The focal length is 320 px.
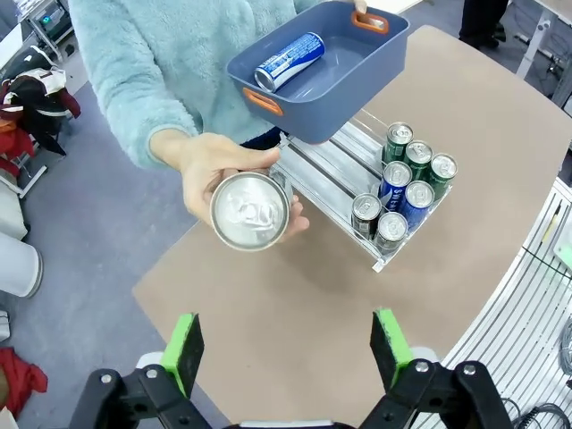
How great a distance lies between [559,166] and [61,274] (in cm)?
256.7

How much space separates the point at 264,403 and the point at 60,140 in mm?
2779

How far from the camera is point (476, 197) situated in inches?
25.13

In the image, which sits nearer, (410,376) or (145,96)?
(410,376)

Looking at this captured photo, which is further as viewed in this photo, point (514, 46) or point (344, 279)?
point (514, 46)

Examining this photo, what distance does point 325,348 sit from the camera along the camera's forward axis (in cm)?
58.8

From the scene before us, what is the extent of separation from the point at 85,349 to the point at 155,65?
1.786 m

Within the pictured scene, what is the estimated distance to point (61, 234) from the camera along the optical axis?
6.188 feet

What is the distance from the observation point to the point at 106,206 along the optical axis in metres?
1.898

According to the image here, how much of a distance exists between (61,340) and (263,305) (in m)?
1.794

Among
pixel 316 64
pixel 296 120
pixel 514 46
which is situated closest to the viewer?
pixel 296 120

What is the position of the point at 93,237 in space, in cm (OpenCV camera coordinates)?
(-125.3, 13.2, 182.5)

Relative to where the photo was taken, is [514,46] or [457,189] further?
[514,46]

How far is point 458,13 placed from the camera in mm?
2074

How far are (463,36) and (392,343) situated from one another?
8.180 feet

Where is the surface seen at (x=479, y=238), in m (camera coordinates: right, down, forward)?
(0.416, 0.046, 0.607)

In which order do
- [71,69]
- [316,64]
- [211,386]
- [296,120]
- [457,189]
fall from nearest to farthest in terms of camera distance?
1. [296,120]
2. [316,64]
3. [211,386]
4. [457,189]
5. [71,69]

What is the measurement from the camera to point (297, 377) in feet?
1.888

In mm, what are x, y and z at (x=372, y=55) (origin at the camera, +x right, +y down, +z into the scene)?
(122, -230, 409)

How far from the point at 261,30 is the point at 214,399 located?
0.759 m

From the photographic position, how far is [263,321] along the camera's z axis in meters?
0.627

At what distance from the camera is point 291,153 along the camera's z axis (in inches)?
29.72

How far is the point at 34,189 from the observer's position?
2.114 m
